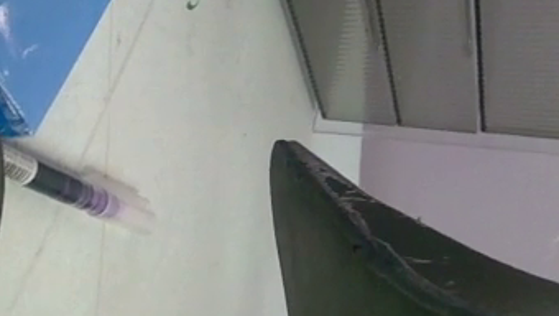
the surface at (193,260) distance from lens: 13.6 inches
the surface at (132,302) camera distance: 11.4 inches
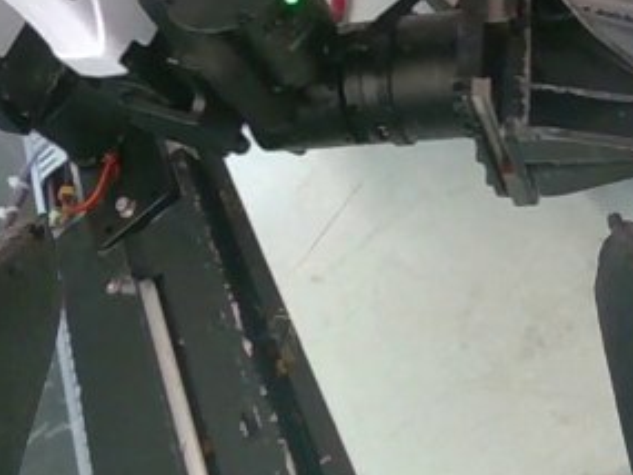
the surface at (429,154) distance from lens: 20.8 inches
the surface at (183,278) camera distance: 23.4 inches
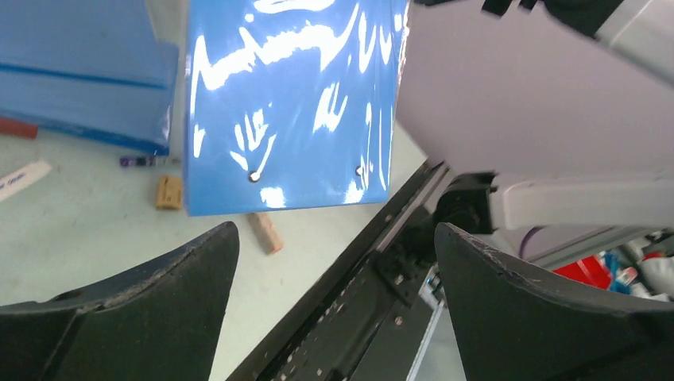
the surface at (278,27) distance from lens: 8.2 inches
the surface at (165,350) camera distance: 3.5 inches
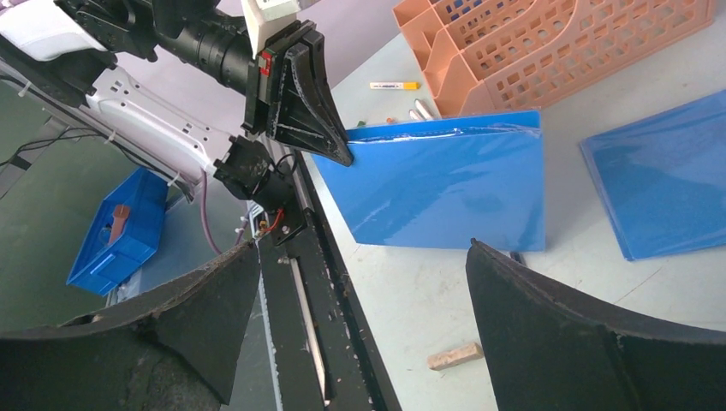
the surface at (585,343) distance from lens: 2.7 inches
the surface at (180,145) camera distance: 21.9 inches
